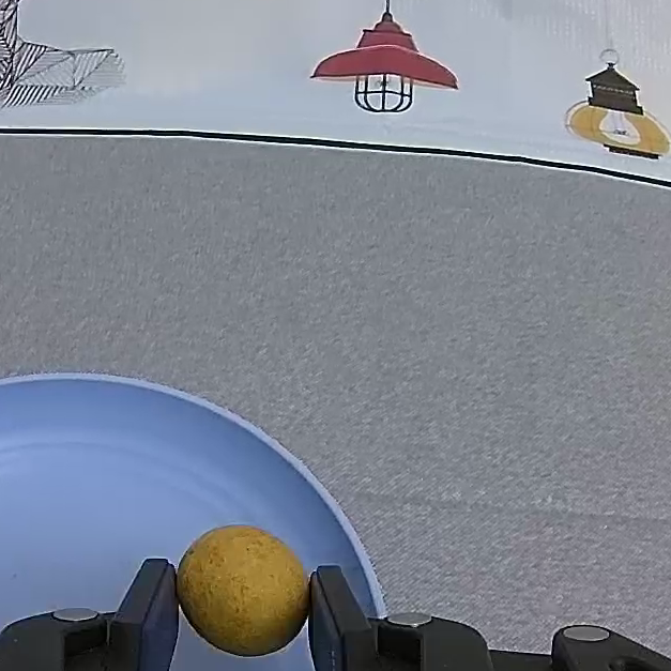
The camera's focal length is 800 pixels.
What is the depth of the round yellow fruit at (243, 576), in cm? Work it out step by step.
Physical size ≈ 2.4 cm
Endpoints: (243, 525), (243, 656)
Apparent size = 656 - 525 = 131 px
Distance = focal length · physical size / apparent size = 800 · 2.4 / 131 = 14.7 cm
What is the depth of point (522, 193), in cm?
36.6
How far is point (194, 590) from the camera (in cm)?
13.7
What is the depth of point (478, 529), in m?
0.251
